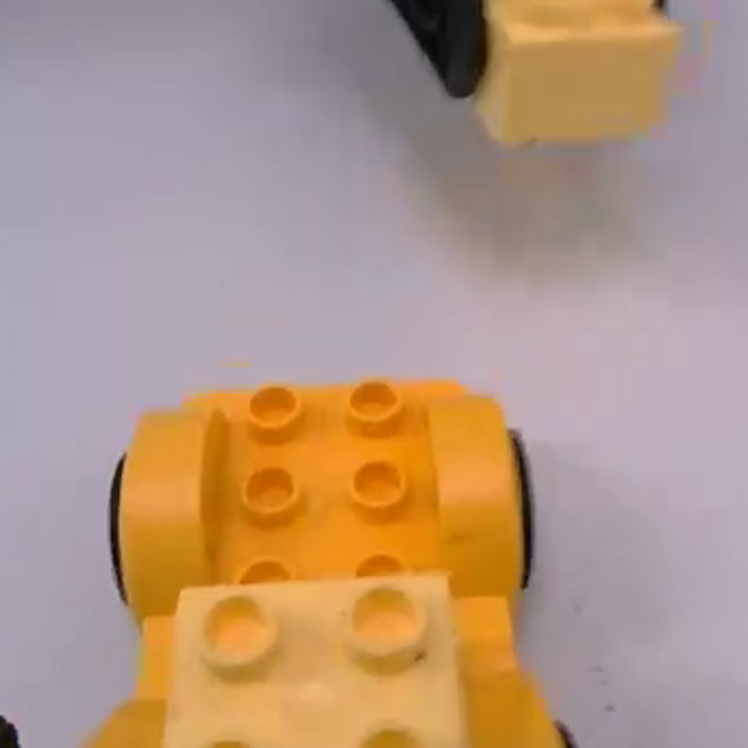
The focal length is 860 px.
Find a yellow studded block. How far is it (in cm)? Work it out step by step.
Position in the image: (581, 44)
Edge pixels: (490, 46), (677, 46)
Apparent size = 677 - 490 = 187 px
Actual size ≈ 3.4 cm
Depth = focal length * actual size / apparent size = 860 * 3.4 / 187 = 15.6 cm
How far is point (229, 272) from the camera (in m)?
0.199
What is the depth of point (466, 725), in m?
0.096
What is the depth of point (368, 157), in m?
0.228
